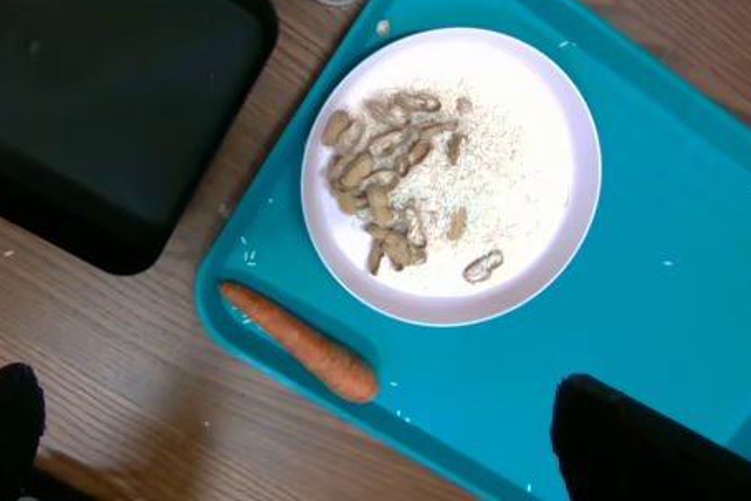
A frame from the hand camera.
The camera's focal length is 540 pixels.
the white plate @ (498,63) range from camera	33.2 centimetres.
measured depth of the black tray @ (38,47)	33.0 centimetres.
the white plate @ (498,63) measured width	18.8 centimetres.
